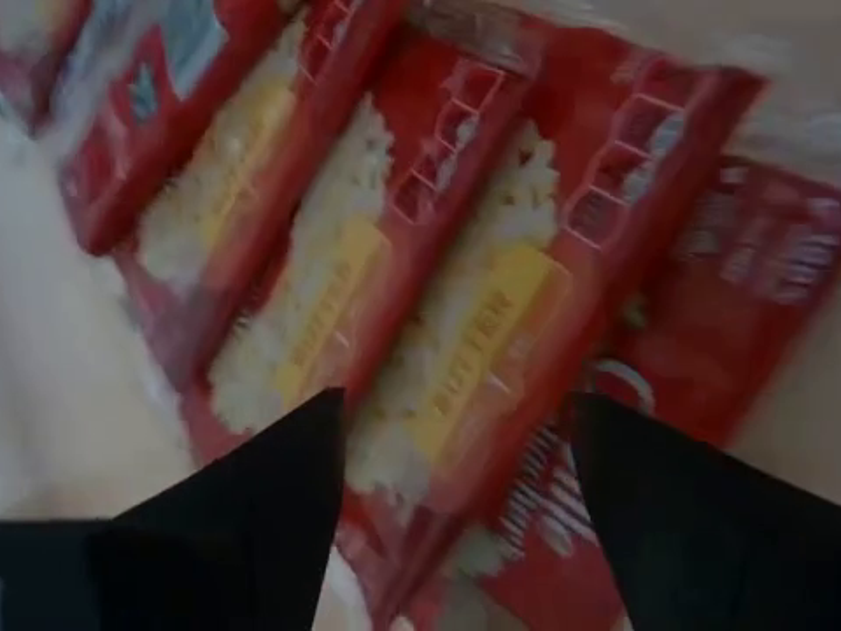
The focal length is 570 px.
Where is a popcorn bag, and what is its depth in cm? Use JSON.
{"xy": [633, 114], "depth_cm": 13.9}
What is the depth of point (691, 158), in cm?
13.4
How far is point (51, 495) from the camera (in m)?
0.306
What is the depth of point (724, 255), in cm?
14.7
